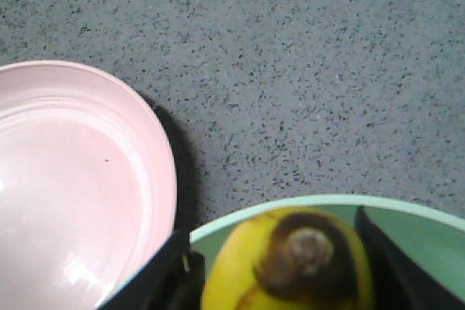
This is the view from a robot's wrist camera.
<question>Which vertical edge of the picture, left or right, is nearest to the bowl located at (71, 167)?</question>
<answer>left</answer>
<question>To slip past the bowl located at (71, 167) without contact, should the gripper travel along the right or left part of the frame?</question>
<answer>right</answer>
